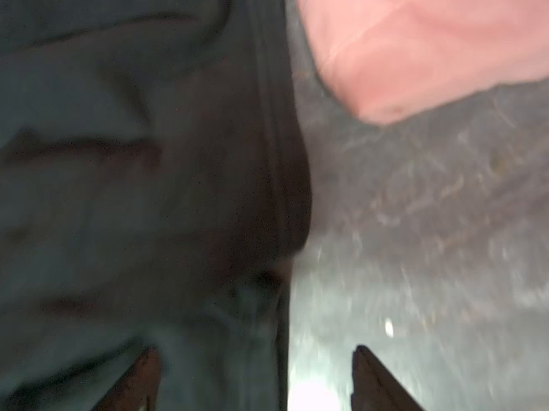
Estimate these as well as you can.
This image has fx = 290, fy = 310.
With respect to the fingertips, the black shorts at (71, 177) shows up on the left side of the frame.
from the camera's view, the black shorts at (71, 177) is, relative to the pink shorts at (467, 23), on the left.
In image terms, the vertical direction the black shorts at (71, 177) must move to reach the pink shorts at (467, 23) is up.
